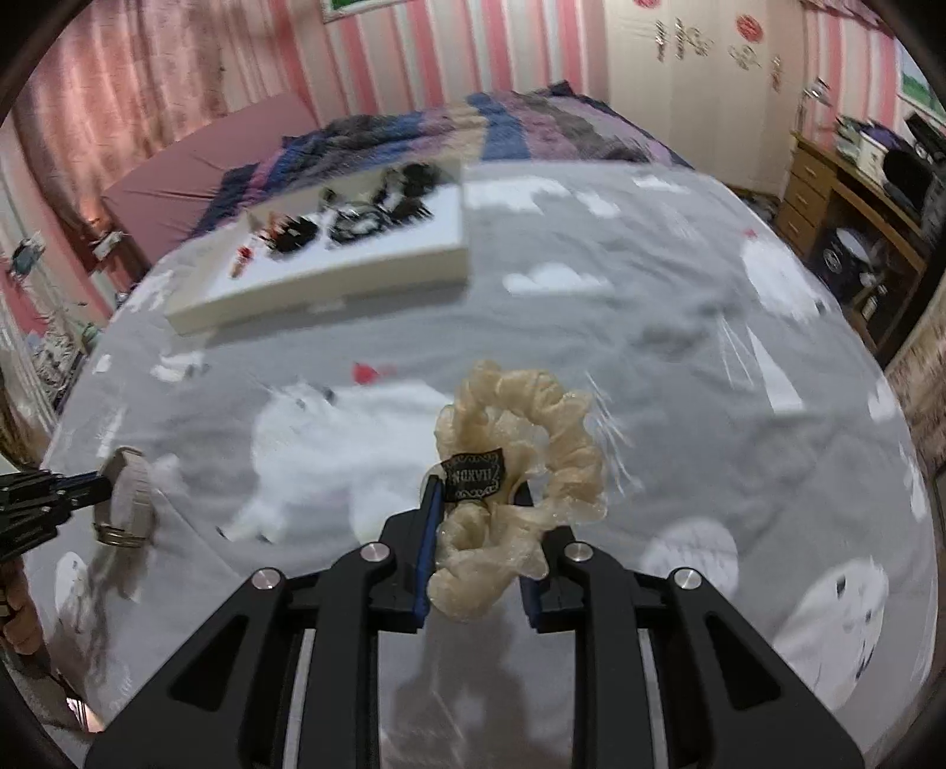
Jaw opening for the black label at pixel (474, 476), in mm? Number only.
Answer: 19
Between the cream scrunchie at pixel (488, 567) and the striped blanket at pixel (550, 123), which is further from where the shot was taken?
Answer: striped blanket
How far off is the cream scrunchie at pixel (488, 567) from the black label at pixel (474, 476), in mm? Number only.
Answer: 37
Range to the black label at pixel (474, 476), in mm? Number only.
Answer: 114
